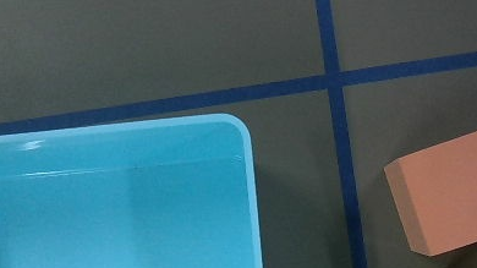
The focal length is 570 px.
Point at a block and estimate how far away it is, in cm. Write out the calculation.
Location: (459, 196)
Endpoints: (441, 143), (474, 241)
Size in pixels = √((474 − 441)² + (241 − 143)²) = 103 px
Actual size ≈ 6.1 cm
Depth = focal length × actual size ÷ size in pixels = 570 × 6.1 ÷ 103 = 33.8 cm
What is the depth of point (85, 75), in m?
0.402
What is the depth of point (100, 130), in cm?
29.4
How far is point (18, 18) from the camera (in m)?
0.403
